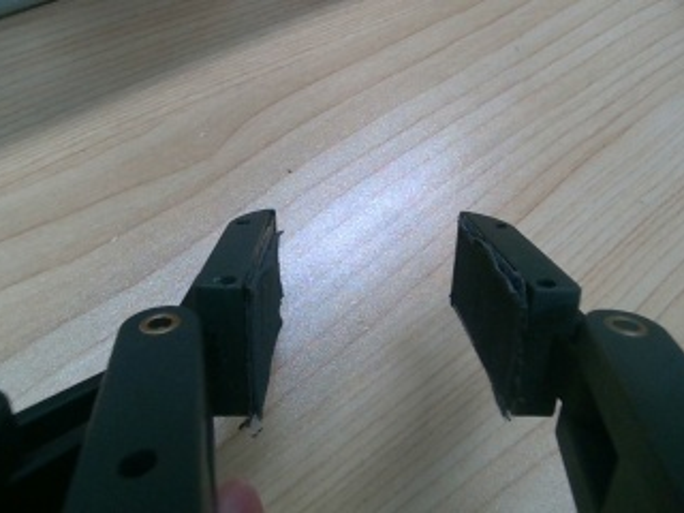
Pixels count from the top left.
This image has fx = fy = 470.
| pixel <620, 206>-pixel <110, 281> closer to camera | Pixel <110, 281>. |
| range to pixel <69, 349> | 4.2 inches. |
| distance between pixel <473, 462> and pixel <678, 60> | 7.2 inches. |
| camera proximity pixel <477, 323> vs pixel <640, 201> | Pixel <477, 323>. |
| viewer distance to pixel <473, 462> | 4.4 inches. |
| pixel <678, 60> depth (from camera) | 7.4 inches. |
| pixel <69, 349> ↔ pixel <640, 201> distance | 6.8 inches. |
